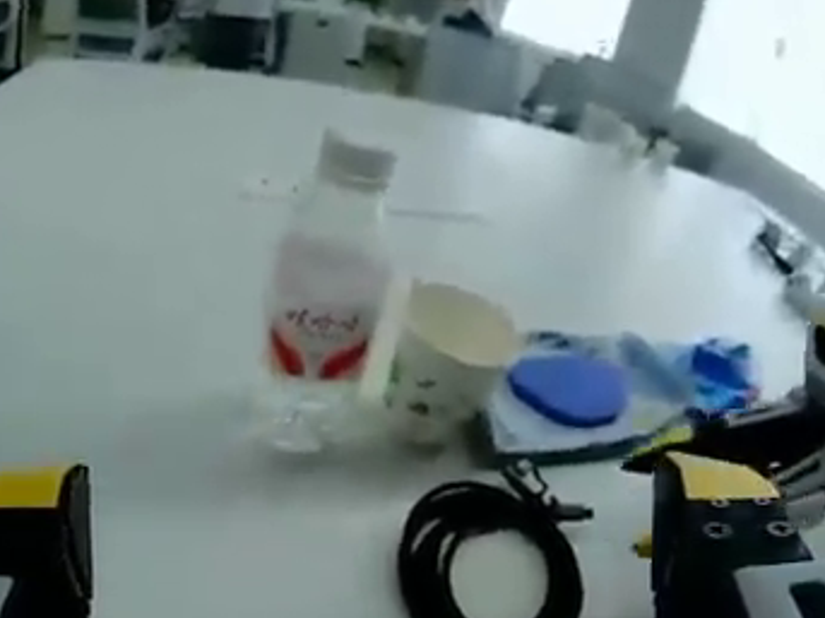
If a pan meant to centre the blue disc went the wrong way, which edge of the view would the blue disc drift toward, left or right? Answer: right
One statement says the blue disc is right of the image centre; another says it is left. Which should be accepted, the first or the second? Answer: the first
